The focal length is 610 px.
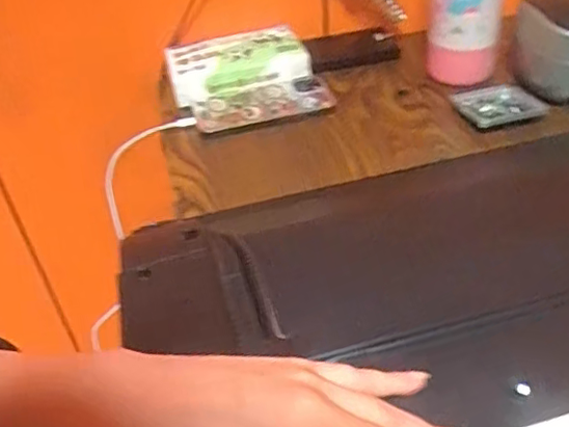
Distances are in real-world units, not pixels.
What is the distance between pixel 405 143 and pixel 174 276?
26.1cm

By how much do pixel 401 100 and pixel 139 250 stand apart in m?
0.310

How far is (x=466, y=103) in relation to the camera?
0.555 meters

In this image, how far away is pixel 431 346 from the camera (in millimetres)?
333

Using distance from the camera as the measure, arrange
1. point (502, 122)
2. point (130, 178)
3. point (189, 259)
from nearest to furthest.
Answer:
1. point (189, 259)
2. point (502, 122)
3. point (130, 178)

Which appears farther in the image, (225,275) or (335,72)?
(335,72)

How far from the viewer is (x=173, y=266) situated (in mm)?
360

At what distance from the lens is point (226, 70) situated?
1.934 feet

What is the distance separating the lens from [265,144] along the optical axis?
0.602 meters

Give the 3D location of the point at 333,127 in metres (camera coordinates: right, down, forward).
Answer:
(0.048, -0.084, 0.593)

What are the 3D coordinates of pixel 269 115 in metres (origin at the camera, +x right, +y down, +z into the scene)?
(-0.014, -0.091, 0.568)

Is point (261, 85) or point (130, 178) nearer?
point (261, 85)

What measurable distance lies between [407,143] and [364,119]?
0.187 ft

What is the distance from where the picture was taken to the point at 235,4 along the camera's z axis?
0.576m

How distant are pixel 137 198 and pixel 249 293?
0.360m

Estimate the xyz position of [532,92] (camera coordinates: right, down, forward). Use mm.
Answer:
(228, -111, 557)

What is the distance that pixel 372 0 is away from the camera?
1.984 feet

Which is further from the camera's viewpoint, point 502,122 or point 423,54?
point 423,54

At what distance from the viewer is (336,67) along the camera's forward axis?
0.624 metres

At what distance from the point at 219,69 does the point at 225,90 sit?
2.3 centimetres

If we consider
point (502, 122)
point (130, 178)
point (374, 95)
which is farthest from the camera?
point (130, 178)

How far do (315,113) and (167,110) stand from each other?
0.151 m

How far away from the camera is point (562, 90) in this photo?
53.8 cm
